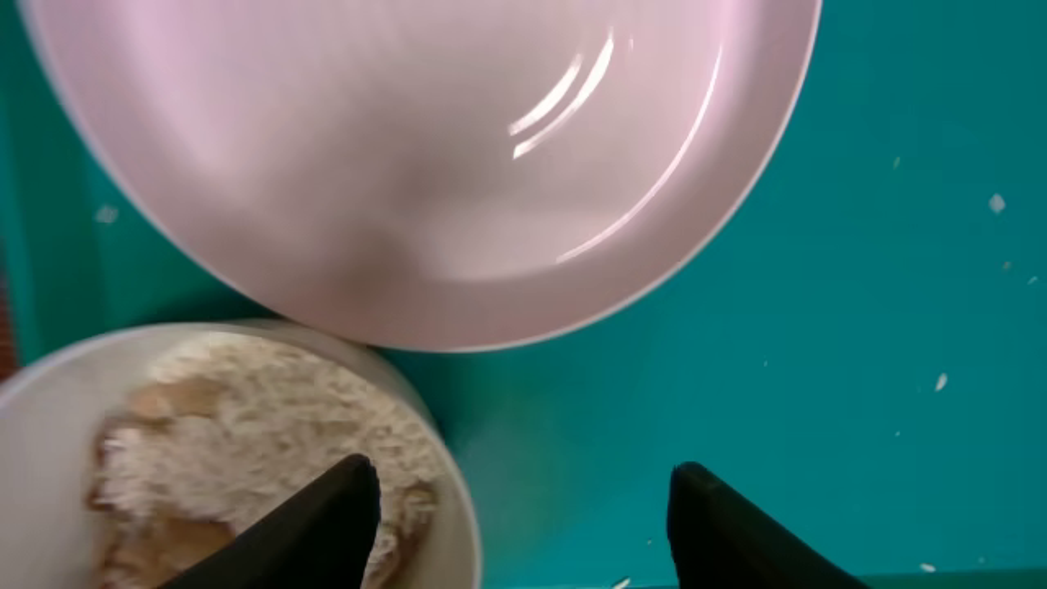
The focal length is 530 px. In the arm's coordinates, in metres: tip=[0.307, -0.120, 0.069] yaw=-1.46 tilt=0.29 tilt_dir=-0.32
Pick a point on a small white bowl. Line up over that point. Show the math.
Small white bowl: at (59, 395)
Going straight down, the gripper lands at: (492, 358)
Error right in the image ≈ -0.103 m
Error up in the image ≈ 0.004 m
Image right, in the arm's axes = (cos(yaw), sin(yaw)) = (cos(-1.46), sin(-1.46)) = (0.111, -0.994)
Image up, in the arm's axes = (-sin(yaw), cos(yaw)) = (0.994, 0.111)
Move = error right × image right + error up × image up = -0.103 × (0.111, -0.994) + 0.004 × (0.994, 0.111) = (-0.007, 0.103) m
New position = tip + move = (0.307, -0.120) + (-0.007, 0.103) = (0.300, -0.017) m
Distance to move = √((-0.007)² + 0.103²) = 0.103 m
Already lined up (within 0.02 m)? 0.103 ≥ 0.02, so no
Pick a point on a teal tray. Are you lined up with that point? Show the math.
Teal tray: at (761, 373)
Going straight down, the gripper lands at: (492, 358)
Error right in the image ≈ 0.092 m
Error up in the image ≈ -0.007 m
Image right, in the arm's axes = (cos(yaw), sin(yaw)) = (cos(-1.46), sin(-1.46)) = (0.111, -0.994)
Image up, in the arm's axes = (-sin(yaw), cos(yaw)) = (0.994, 0.111)
Move = error right × image right + error up × image up = 0.092 × (0.111, -0.994) + (-0.007) × (0.994, 0.111) = (0.003, -0.092) m
New position = tip + move = (0.307, -0.120) + (0.003, -0.092) = (0.310, -0.212) m
Distance to move = √(0.003² + (-0.092)²) = 0.092 m
Lined up (within 0.02 m)? 0.092 ≥ 0.02, so no
